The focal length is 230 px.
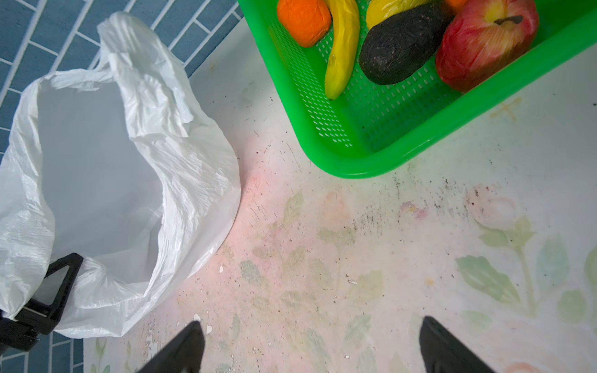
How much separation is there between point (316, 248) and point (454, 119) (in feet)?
0.668

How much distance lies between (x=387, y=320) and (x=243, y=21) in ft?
1.726

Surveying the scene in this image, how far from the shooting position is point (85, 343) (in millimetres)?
620

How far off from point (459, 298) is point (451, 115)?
0.163m

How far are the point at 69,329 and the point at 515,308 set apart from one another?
0.503 meters

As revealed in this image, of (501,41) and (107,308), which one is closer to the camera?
(501,41)

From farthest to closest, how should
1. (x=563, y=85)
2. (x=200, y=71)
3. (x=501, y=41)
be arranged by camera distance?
(x=200, y=71) > (x=563, y=85) > (x=501, y=41)

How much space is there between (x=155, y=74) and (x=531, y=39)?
1.080 ft

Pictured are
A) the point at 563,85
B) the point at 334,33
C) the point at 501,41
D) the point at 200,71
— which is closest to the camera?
the point at 501,41

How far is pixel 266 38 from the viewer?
274mm

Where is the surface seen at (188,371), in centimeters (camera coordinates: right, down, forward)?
(-3.8, 6.1, 8.0)

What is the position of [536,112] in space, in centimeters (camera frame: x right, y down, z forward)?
(21.6, -6.3, 20.3)

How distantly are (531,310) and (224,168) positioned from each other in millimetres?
352

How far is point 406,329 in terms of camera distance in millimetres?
230

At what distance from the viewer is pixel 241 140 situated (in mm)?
414

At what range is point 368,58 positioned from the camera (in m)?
0.245

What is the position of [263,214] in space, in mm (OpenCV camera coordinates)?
(-53, 41, 357)

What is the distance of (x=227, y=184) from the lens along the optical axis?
1.090 ft

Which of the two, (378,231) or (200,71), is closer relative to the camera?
(378,231)

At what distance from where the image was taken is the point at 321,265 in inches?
11.48

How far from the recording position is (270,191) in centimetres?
35.7

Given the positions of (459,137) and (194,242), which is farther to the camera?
(194,242)

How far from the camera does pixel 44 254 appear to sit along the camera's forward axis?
24.7 centimetres
